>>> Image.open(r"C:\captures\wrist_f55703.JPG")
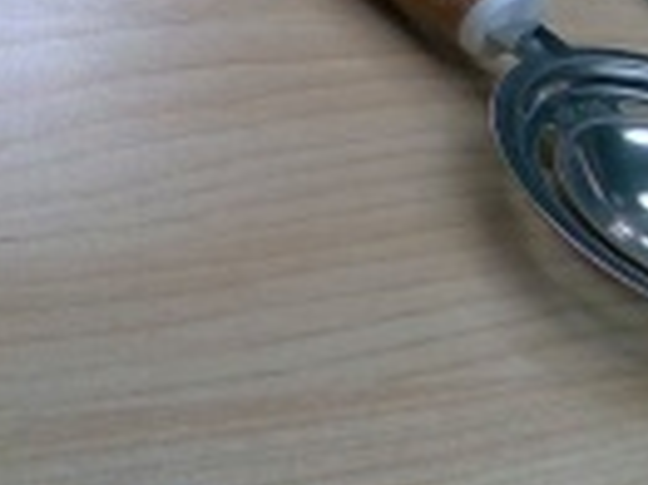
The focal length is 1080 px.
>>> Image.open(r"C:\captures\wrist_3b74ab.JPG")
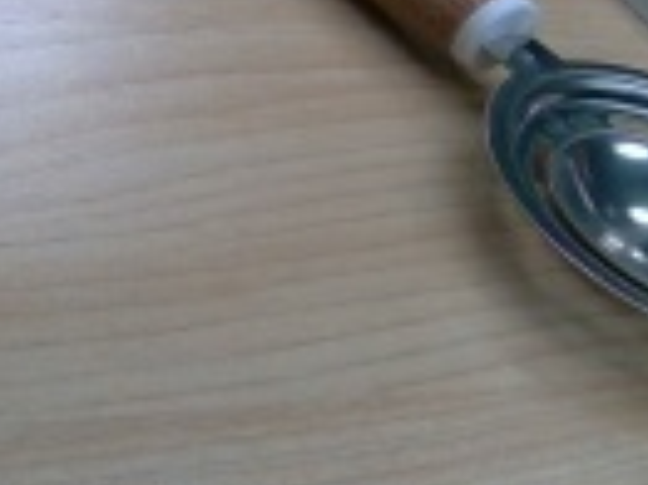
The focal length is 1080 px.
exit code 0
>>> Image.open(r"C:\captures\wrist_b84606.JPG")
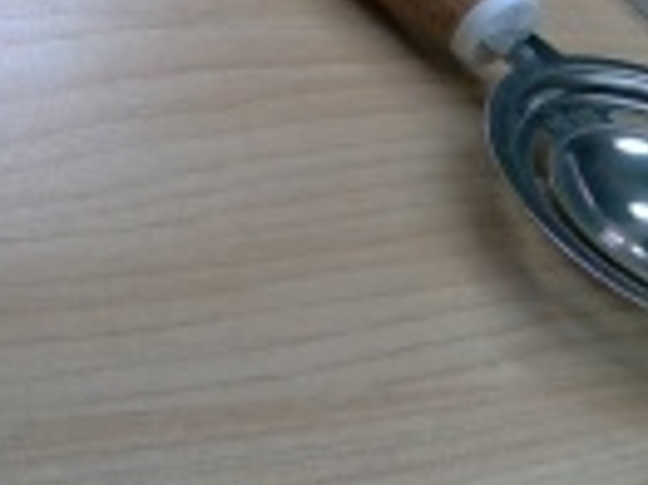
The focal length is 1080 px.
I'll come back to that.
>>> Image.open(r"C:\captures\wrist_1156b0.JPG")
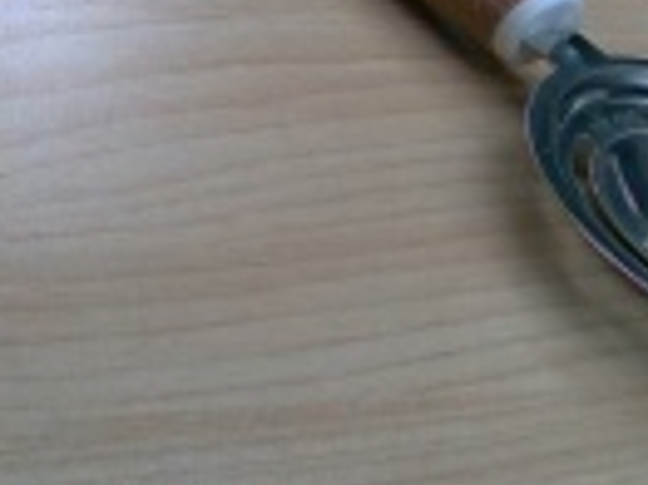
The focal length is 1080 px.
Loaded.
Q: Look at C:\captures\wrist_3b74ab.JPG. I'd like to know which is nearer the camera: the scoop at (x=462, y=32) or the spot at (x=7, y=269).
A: spot at (x=7, y=269)
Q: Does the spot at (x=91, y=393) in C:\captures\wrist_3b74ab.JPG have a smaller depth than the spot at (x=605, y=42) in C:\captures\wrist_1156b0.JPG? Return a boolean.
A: true
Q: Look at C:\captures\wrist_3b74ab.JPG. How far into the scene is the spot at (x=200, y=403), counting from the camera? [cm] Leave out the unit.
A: 15.0
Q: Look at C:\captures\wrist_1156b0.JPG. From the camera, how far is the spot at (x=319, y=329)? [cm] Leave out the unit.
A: 16.4
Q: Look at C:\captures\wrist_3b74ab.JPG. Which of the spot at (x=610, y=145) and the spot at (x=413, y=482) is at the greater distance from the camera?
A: spot at (x=610, y=145)
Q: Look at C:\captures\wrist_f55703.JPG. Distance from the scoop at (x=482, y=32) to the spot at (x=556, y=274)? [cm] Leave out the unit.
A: 5.2
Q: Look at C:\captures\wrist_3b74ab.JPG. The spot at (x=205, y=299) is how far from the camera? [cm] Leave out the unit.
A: 16.4
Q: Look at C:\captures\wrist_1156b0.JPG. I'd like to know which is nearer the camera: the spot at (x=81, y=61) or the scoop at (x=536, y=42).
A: spot at (x=81, y=61)
